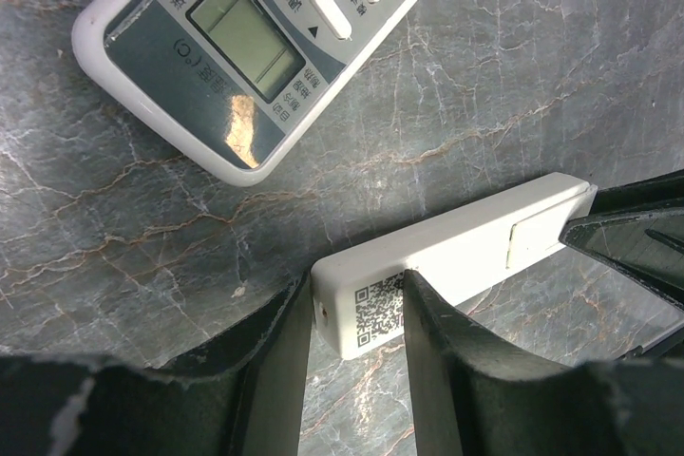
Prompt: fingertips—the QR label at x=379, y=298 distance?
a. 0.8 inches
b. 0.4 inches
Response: b.

